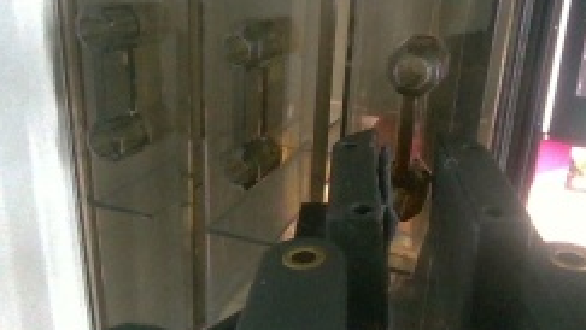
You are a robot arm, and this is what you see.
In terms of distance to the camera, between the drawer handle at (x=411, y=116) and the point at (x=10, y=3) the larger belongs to the point at (x=10, y=3).
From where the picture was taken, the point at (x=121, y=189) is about 4.8in away.
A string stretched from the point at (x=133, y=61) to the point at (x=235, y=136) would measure 0.9in.
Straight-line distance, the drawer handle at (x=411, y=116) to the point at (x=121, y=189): 2.7in.
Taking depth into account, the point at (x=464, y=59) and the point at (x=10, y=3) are 3.6in apart.
